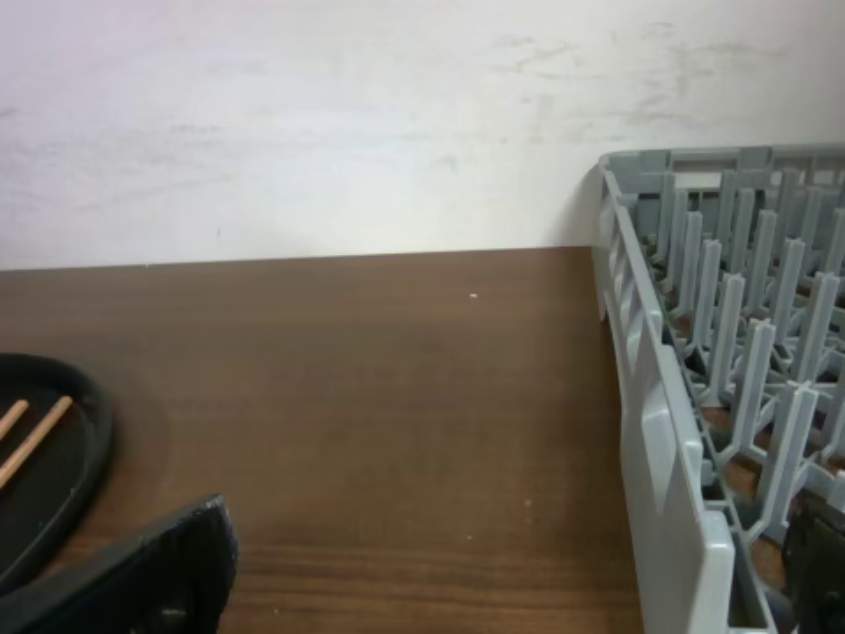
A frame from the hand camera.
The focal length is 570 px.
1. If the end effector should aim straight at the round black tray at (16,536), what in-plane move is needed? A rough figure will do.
The end effector points straight at the round black tray after shifting 10 inches left and 7 inches down.
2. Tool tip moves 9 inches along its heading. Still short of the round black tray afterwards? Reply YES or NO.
NO
